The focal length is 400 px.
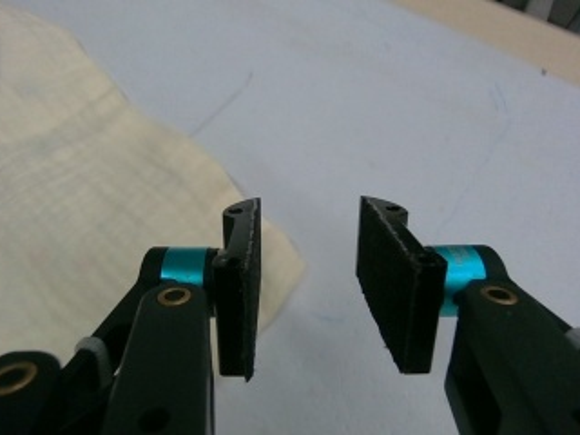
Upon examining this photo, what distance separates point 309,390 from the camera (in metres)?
0.148

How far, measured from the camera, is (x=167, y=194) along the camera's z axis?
186 mm

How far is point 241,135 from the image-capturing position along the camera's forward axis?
0.205m

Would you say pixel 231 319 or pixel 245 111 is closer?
pixel 231 319

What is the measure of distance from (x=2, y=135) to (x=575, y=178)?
0.294 metres

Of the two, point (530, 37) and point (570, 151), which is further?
point (530, 37)

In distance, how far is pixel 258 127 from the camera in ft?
0.683

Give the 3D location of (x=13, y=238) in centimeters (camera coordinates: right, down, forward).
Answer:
(-12.5, 0.9, 17.1)

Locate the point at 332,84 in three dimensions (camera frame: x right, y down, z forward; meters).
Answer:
(0.024, -0.076, 0.226)

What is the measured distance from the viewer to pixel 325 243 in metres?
0.177

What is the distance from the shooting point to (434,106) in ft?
0.725

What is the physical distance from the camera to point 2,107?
0.208m

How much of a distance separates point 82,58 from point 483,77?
0.237 m

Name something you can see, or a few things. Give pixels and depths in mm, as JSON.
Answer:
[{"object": "cloth", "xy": [4, 182], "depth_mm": 185}]

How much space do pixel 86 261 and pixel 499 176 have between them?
0.199 meters

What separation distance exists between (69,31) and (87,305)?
0.601 feet

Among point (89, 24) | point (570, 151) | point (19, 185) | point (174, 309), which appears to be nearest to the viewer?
point (174, 309)

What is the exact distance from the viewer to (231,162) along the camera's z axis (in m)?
0.197
